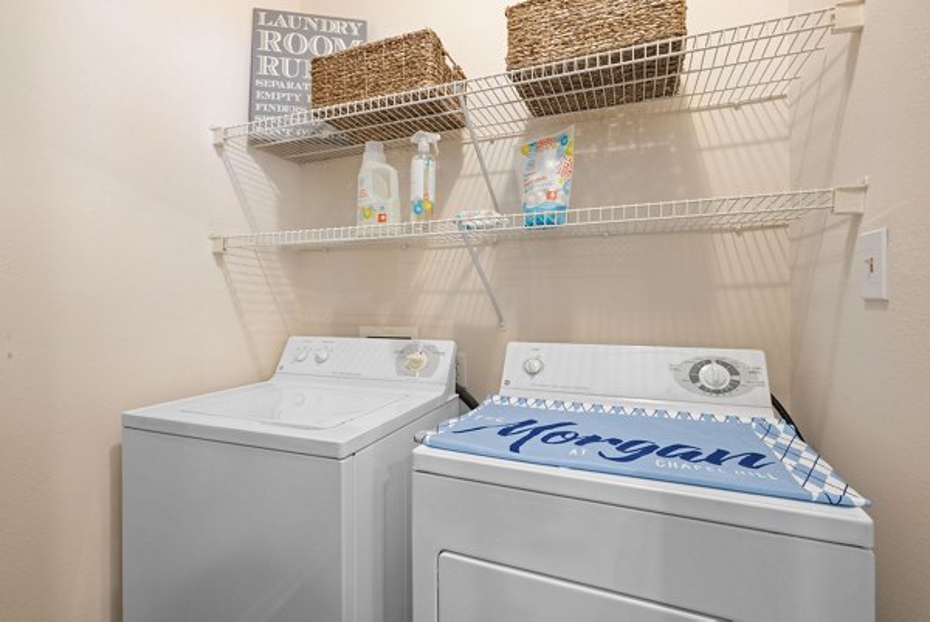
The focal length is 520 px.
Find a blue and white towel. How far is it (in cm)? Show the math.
Pixel: (651, 445)
Endpoints: (440, 424), (868, 501)
Apparent size = √((868 − 440)² + (501 − 424)²) = 435 px
True size ≈ 69.8 cm
Depth = focal length × true size / apparent size = 520 × 69.8 / 435 = 83.4 cm
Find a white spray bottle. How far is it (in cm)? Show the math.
Pixel: (423, 177)
Endpoints: (422, 221), (425, 132)
Apparent size = √((425 − 422)² + (221 − 132)²) = 89 px
True size ≈ 21.1 cm
Depth = focal length × true size / apparent size = 520 × 21.1 / 89 = 123.3 cm
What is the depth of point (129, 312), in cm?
114.4
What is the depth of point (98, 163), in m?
1.093
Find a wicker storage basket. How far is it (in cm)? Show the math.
Pixel: (389, 79)
Endpoints: (310, 87), (464, 78)
Apparent size = √((464 − 310)² + (87 − 78)²) = 154 px
True size ≈ 36.5 cm
Depth = focal length × true size / apparent size = 520 × 36.5 / 154 = 123.2 cm
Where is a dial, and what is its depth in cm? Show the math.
Pixel: (715, 376)
Endpoints: (675, 373), (757, 380)
Apparent size = √((757 − 675)² + (380 − 373)²) = 82 px
True size ≈ 16.8 cm
Depth = focal length × true size / apparent size = 520 × 16.8 / 82 = 106.5 cm
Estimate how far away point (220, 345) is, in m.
1.350
